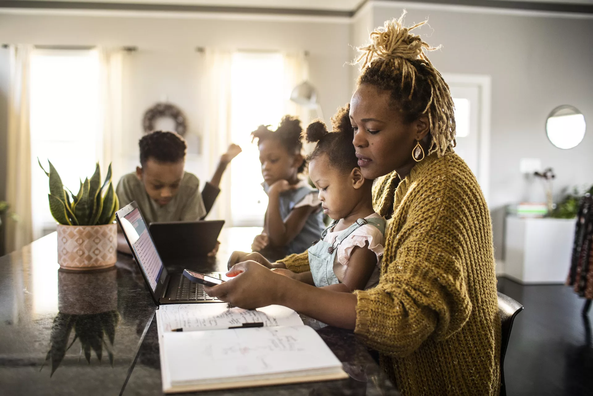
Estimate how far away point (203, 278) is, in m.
0.977
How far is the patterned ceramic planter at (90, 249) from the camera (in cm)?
149.7
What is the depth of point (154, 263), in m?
1.216
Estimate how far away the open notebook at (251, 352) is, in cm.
72.5
